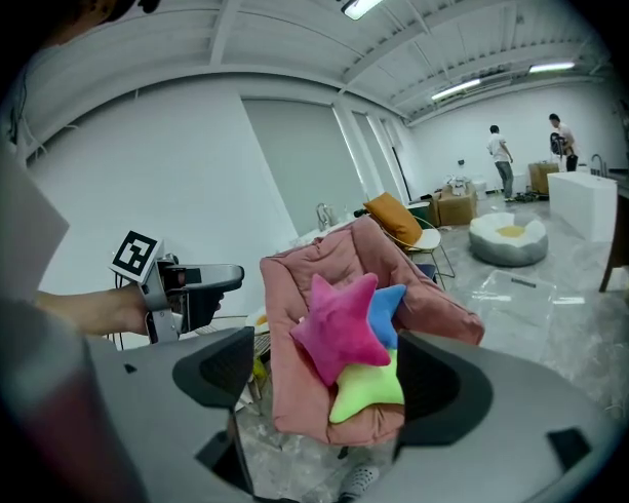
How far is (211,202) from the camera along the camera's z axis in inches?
39.51

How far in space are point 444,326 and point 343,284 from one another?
482mm

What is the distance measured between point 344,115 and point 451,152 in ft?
10.612

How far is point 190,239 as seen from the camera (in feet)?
3.009

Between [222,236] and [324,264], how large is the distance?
2.625ft

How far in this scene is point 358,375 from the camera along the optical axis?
37.1 cm

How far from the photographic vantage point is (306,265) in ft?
2.477

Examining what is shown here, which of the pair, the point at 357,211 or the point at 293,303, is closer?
the point at 293,303

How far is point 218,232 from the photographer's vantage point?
1.029 metres

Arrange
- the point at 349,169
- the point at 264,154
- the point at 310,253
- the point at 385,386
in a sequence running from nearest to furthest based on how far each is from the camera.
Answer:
the point at 385,386 < the point at 310,253 < the point at 264,154 < the point at 349,169

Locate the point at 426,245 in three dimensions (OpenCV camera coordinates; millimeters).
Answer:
(858, -49, 1030)

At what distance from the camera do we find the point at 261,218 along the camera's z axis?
1.212 m

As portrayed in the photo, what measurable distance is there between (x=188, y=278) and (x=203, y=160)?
127.0 cm

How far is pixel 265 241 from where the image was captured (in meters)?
1.225

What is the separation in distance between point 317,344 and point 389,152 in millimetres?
3442

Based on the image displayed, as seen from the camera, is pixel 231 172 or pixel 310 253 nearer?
pixel 310 253

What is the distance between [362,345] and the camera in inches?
13.75

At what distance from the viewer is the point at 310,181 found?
1.648 m

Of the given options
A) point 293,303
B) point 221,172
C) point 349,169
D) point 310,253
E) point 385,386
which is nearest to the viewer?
point 385,386

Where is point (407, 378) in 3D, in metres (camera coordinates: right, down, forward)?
(0.046, 0.064, 0.057)

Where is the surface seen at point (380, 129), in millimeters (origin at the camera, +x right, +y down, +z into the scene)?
(1279, -2450, 2501)

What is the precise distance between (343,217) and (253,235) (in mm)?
1001

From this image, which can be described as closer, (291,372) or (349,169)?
(291,372)
